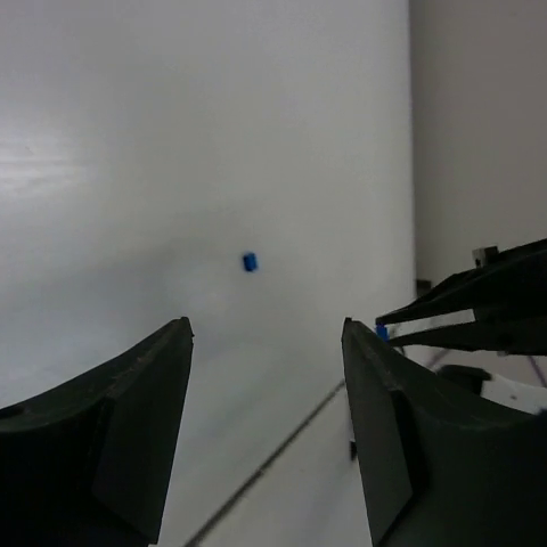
<question>Operator check: the small blue brick located at 248,259 left or right of TCP? Tell me briefly.</question>
<answer>From what I can see, left.</answer>
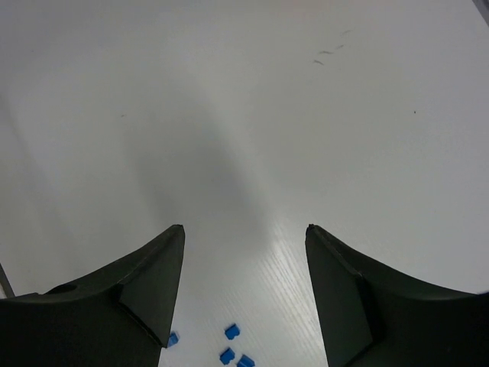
<question>Operator check: the small blue brick located at 231,332 left or right of TCP? Tell me briefly.</question>
<answer>From what I can see, left.</answer>
